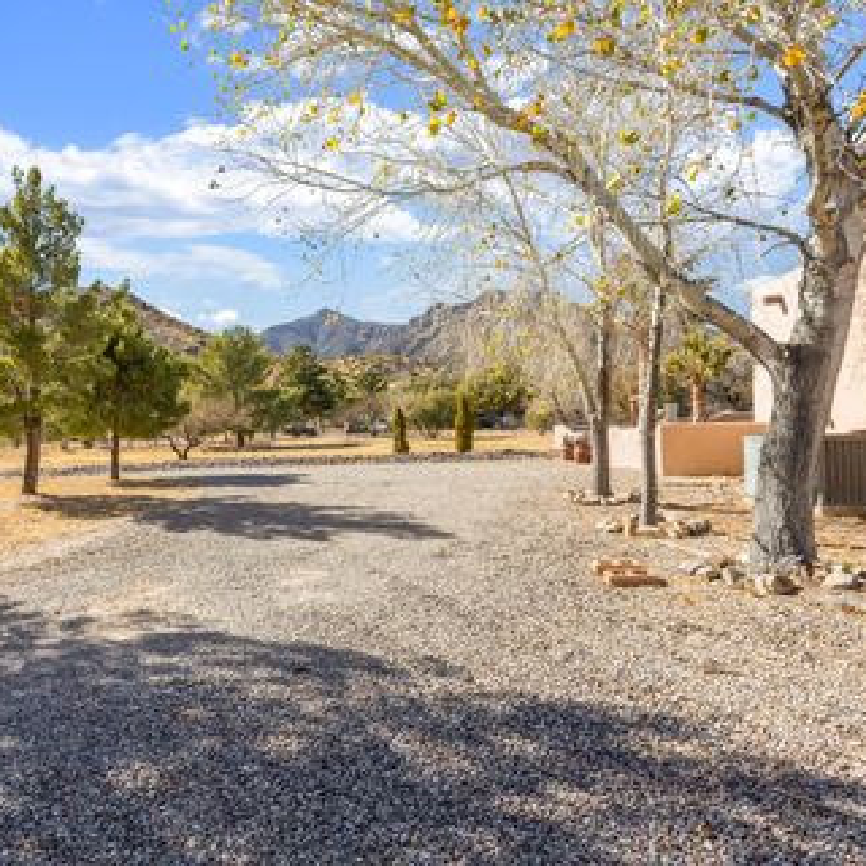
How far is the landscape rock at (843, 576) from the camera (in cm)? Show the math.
Opposite edges: (823, 579), (865, 580)
Actual span: about 35.1 cm
Span in pixels = sqrt((865 - 823)^2 + (580 - 579)^2) = 42 px
Focal length: about 840 px
Distance from the camera = focal length * actual span / span in pixels = 840 * 35.1 / 42 = 702.0 cm
